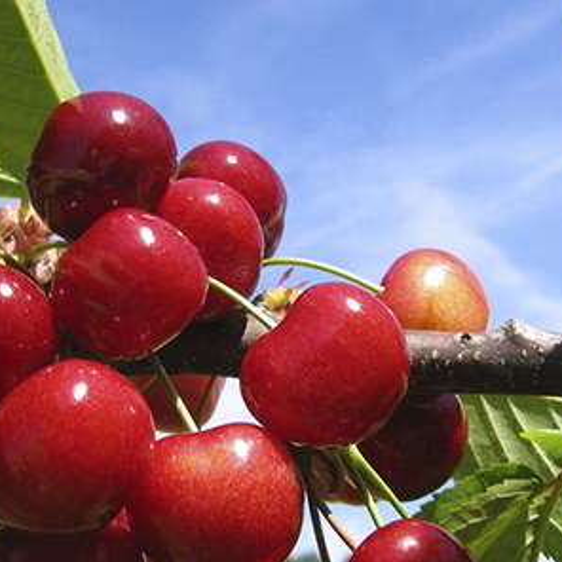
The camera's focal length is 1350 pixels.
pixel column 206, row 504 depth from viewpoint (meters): 0.171
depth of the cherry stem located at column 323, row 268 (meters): 0.241
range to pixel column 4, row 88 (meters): 0.193
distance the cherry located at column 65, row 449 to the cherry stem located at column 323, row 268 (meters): 0.088
